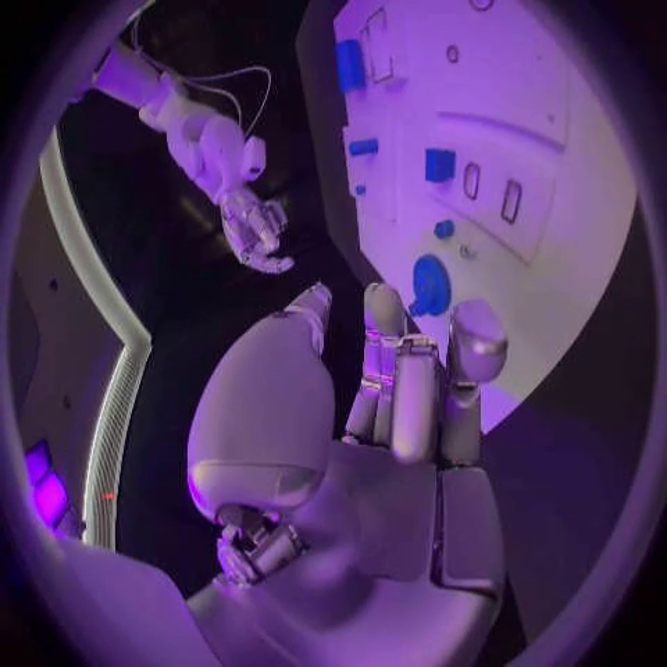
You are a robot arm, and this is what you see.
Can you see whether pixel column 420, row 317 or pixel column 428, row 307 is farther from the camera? pixel column 420, row 317
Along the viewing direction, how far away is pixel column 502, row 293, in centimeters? 12.1 cm
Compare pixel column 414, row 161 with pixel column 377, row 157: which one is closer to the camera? pixel column 414, row 161
